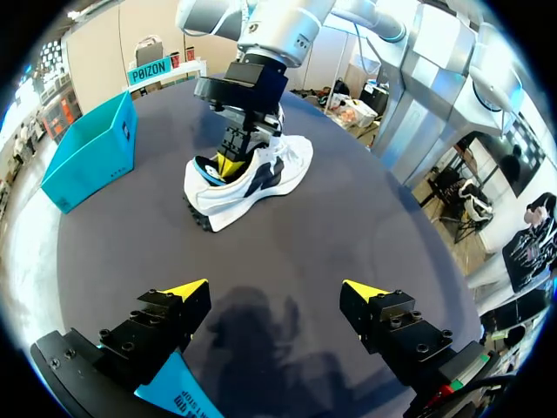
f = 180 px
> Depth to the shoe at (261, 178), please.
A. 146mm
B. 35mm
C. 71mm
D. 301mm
D.
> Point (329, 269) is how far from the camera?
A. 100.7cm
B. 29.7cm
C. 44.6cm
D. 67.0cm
B.
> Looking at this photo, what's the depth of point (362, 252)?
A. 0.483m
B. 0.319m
B.
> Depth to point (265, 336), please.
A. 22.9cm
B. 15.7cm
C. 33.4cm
A.
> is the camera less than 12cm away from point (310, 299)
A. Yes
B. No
B.
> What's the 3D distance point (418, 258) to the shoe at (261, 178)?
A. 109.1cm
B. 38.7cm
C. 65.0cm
B.
